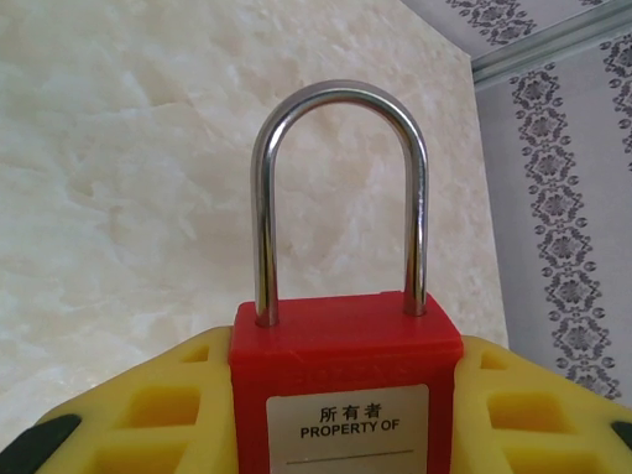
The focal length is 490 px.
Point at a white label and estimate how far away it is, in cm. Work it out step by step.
Position in the image: (365, 436)
Edges: (269, 433), (427, 433)
Size in pixels = 427 - 269 = 158 px
Real size ≈ 2.7 cm
Depth = focal length · real size / size in pixels = 490 · 2.7 / 158 = 8.4 cm
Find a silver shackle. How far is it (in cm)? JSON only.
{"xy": [332, 92], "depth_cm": 7.7}
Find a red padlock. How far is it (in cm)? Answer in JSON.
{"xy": [343, 380], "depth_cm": 7.7}
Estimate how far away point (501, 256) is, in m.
0.715
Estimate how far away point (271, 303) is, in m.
0.084
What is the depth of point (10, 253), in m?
0.237
